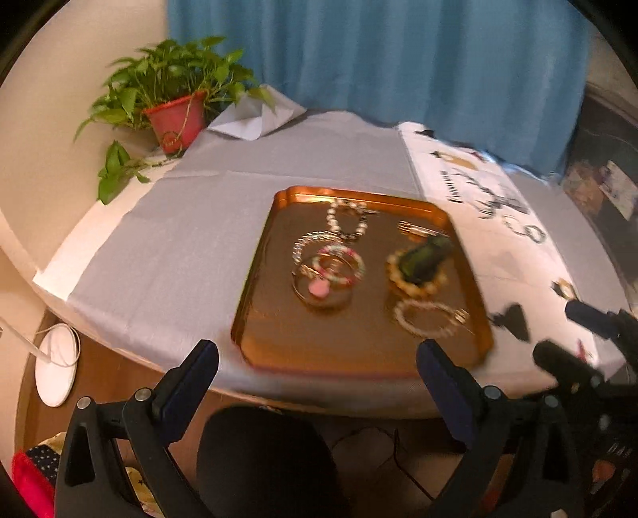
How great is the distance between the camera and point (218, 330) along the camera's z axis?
0.21m

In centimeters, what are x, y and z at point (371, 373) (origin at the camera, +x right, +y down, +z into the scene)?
(4.6, 8.8, 19.3)

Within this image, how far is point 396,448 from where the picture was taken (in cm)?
54.1

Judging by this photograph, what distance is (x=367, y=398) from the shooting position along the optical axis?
186 millimetres

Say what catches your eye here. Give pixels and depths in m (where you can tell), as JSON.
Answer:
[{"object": "thin metal bangle", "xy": [325, 285]}, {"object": "potted plant", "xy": [175, 116], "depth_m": 0.379}, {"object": "copper tray", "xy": [255, 310], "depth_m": 0.231}]

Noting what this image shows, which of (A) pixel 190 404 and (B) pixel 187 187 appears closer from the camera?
(A) pixel 190 404

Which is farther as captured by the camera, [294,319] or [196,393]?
[294,319]

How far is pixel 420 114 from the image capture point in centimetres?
56.5

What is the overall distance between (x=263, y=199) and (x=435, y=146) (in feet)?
1.61

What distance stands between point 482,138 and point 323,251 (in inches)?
24.90

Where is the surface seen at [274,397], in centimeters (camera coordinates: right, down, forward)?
(-3.7, 11.1, 19.2)

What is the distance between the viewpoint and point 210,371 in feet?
0.32

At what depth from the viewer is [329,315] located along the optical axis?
0.23 m

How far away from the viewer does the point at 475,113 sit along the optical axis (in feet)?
1.50

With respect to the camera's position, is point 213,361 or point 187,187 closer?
point 213,361

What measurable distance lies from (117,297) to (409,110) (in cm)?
77.7

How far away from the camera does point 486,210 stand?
14.24 inches

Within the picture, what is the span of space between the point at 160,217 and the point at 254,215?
160mm
